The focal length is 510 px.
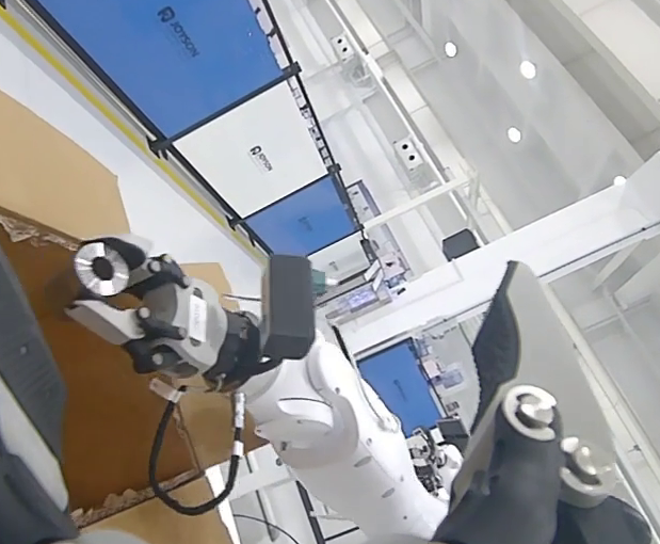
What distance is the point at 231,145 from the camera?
377.4 centimetres

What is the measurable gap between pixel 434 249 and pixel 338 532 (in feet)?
14.110

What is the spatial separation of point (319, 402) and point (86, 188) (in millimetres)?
318

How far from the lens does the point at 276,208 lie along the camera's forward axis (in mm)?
4642

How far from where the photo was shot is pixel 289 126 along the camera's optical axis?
150.36 inches

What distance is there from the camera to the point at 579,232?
206.89 inches

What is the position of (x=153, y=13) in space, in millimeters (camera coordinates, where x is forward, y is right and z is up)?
(2562, -943, 1404)

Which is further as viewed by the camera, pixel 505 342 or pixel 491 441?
pixel 505 342

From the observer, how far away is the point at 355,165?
6713 mm

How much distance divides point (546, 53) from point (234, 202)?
3.614 meters

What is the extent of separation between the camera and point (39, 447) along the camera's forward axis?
82mm

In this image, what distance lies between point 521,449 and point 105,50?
10.230ft

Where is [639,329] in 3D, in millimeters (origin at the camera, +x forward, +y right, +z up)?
(6353, 3525, -649)

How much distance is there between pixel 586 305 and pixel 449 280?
1926 millimetres

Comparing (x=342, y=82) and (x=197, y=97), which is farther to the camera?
(x=342, y=82)

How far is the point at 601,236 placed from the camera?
5102 millimetres

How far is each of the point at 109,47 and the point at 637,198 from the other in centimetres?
447.3

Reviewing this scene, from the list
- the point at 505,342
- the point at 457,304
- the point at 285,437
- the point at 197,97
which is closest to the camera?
the point at 505,342

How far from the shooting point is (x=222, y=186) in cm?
418.1

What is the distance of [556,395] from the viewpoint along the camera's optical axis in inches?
3.78

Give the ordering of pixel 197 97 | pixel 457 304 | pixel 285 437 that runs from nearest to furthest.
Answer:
1. pixel 285 437
2. pixel 197 97
3. pixel 457 304

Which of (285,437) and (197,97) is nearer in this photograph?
(285,437)

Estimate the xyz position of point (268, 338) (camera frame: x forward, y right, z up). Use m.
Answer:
(0.332, -0.040, -0.043)
